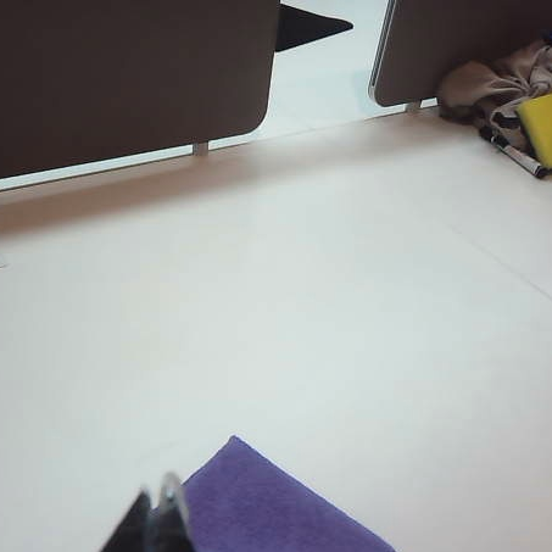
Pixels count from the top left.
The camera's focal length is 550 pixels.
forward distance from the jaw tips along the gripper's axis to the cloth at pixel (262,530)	17.9 centimeters
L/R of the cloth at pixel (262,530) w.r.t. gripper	right
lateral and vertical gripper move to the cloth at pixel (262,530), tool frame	right by 4.3 centimeters, then down by 23.3 centimeters
